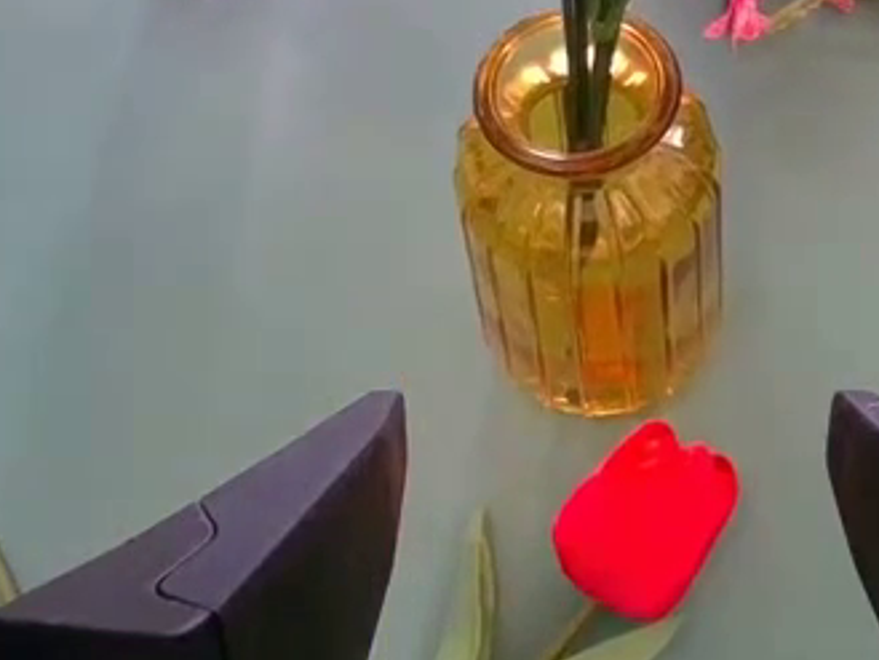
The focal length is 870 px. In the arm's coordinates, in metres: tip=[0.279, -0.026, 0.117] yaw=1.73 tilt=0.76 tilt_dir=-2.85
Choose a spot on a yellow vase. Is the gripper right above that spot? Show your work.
Yellow vase: at (589, 257)
Going straight down, the gripper lands at: (654, 540)
Offset right in the image: about -0.010 m
Offset up in the image: about 0.046 m
Image right, in the arm's axes = (cos(yaw), sin(yaw)) = (cos(1.73), sin(1.73)) = (-0.159, 0.987)
Image up, in the arm's axes = (-sin(yaw), cos(yaw)) = (-0.987, -0.159)
Move = offset right * image right + offset up * image up = -0.010 * (-0.159, 0.987) + 0.046 * (-0.987, -0.159) = (-0.044, -0.017) m
New position = tip + move = (0.279, -0.026) + (-0.044, -0.017) = (0.235, -0.043) m
Length of the move = sqrt((-0.044)^2 + (-0.017)^2) = 0.047 m
Lined up (within 0.02 m)? 0.047 >= 0.02, so no
